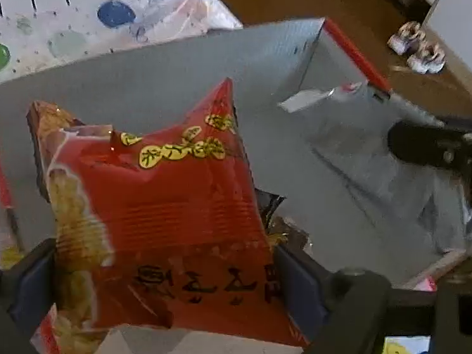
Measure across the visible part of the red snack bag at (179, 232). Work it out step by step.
Physical span ≈ 5.8 cm
Opposite edges: (57, 264), (258, 213)
Span in the image = √((258 − 57)² + (264 − 213)²) = 207 px
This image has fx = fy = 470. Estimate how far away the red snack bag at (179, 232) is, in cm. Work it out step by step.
Distance = focal length × physical span ÷ span in the image = 470 × 5.8 ÷ 207 = 13.2 cm
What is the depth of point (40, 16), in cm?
46.8
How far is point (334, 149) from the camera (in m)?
0.227
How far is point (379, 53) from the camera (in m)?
1.729
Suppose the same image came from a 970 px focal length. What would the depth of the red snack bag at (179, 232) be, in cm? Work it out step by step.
Distance = focal length × physical span ÷ span in the image = 970 × 5.8 ÷ 207 = 27.2 cm
